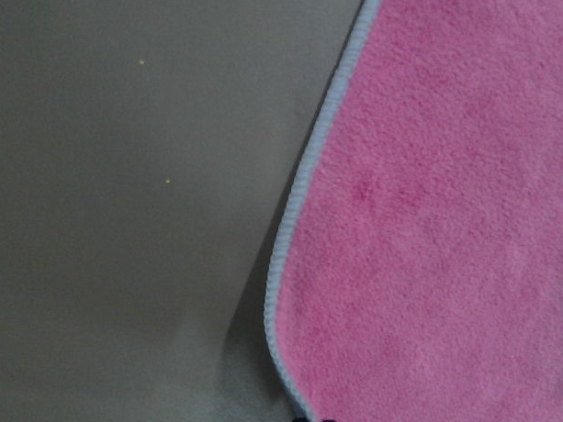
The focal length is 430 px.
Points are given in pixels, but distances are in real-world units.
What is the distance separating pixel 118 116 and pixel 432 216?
132 millimetres

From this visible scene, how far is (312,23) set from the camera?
16.3 cm

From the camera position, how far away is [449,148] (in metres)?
0.184

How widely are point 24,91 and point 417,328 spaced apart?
7.02 inches

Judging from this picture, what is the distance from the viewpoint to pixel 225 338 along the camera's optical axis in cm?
16.7

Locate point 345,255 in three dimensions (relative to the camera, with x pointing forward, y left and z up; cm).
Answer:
(17.6, -2.7, -1.8)

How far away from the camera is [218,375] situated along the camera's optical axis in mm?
168

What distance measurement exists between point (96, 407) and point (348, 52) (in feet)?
0.540

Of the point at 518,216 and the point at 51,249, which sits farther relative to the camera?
the point at 518,216

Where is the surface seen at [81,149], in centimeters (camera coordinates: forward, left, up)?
(14.6, 6.8, 2.1)

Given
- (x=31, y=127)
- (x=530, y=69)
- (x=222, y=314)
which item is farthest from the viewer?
(x=530, y=69)

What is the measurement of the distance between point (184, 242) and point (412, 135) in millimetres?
103

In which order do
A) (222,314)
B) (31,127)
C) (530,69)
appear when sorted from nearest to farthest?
(31,127), (222,314), (530,69)

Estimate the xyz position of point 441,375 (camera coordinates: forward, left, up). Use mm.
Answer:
(196, -74, -76)

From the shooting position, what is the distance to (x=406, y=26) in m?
0.173

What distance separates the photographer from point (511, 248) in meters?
0.199

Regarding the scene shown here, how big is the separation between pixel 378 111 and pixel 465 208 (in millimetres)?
60

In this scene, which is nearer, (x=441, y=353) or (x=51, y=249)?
(x=51, y=249)

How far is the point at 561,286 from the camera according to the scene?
210 mm

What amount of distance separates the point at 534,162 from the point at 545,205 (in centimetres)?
2.2

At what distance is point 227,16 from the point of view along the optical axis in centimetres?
15.4

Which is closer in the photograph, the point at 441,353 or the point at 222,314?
the point at 222,314

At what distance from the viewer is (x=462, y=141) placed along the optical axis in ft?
0.608
